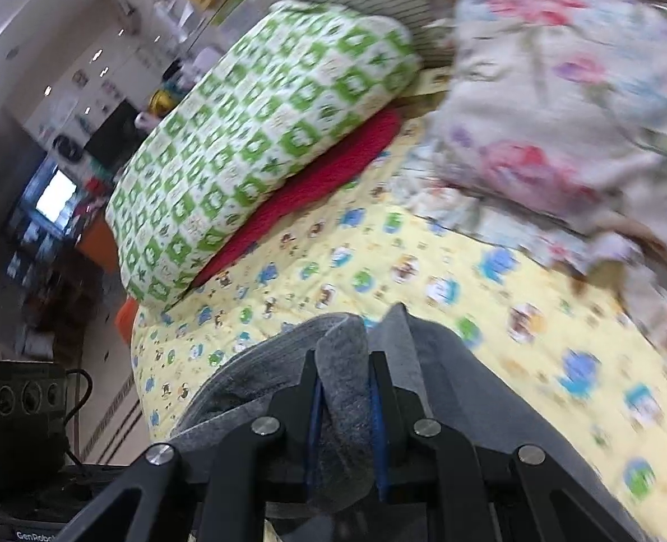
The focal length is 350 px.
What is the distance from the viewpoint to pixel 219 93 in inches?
20.58

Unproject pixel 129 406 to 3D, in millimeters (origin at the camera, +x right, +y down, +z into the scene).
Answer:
(-1508, 987, 2069)

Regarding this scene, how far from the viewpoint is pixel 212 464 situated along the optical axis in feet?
0.21

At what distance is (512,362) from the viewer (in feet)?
0.75

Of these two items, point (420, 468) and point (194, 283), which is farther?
point (194, 283)

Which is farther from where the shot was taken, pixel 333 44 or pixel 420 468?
pixel 333 44

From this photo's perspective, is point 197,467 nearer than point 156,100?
Yes

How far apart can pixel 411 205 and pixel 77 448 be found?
145.67 inches

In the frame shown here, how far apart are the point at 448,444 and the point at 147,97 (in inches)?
123.15

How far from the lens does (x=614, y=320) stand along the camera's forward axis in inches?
7.44

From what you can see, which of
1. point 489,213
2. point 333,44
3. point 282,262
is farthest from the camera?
point 282,262

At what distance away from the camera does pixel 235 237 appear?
0.49m

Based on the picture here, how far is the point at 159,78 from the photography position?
2.28m

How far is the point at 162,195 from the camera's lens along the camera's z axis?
0.51 meters

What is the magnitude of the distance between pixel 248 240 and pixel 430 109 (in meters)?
0.32

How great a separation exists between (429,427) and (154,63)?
3.16 meters

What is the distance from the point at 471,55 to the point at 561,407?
1.024 feet

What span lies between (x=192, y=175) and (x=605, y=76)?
523 mm

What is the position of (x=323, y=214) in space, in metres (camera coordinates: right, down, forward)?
(-0.014, -0.077, 0.468)

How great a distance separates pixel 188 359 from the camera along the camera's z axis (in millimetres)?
488

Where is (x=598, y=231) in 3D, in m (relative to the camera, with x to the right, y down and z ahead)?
(0.197, -0.030, 0.200)

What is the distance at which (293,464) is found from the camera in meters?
0.07

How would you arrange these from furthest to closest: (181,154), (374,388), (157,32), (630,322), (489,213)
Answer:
(157,32) > (181,154) > (489,213) > (630,322) > (374,388)
